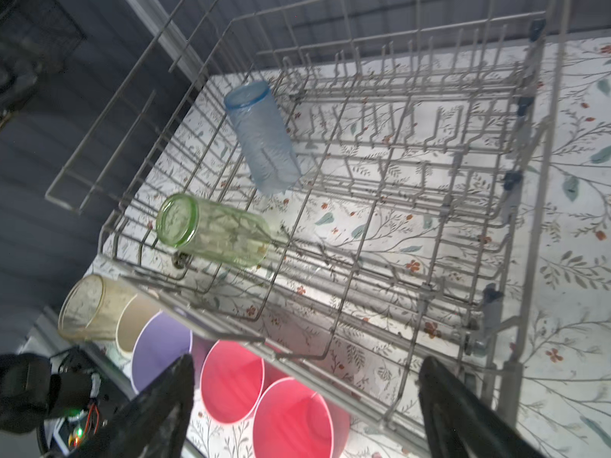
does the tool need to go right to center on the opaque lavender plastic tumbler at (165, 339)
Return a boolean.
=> False
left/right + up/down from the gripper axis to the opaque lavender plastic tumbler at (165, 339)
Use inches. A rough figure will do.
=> Left: 7 inches / down: 7 inches.
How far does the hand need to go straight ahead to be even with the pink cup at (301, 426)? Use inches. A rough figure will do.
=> Roughly 4 inches.
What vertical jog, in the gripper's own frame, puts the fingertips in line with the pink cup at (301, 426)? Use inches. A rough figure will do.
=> Down: 10 inches.
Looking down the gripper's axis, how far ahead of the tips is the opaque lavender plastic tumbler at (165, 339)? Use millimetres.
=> Approximately 169 millimetres.
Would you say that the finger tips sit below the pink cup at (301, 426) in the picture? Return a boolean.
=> False.
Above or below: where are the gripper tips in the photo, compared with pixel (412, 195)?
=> Below.
